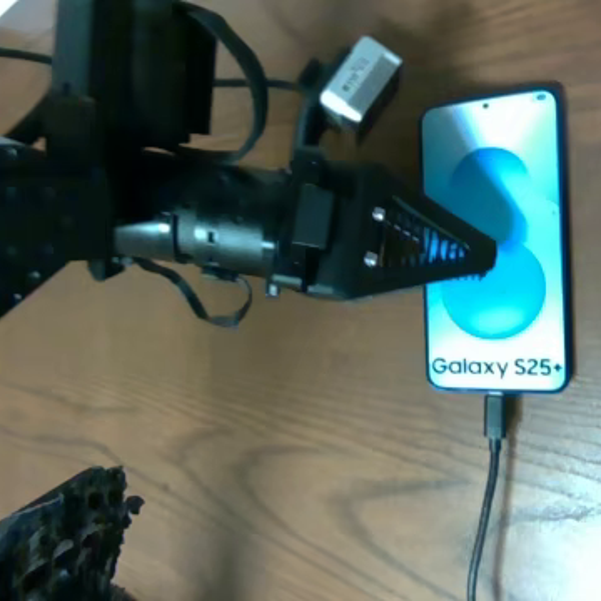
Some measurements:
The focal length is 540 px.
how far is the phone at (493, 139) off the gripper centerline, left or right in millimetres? Right: 68 mm.
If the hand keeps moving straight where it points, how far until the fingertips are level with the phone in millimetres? 236 mm.
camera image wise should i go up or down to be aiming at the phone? Up.
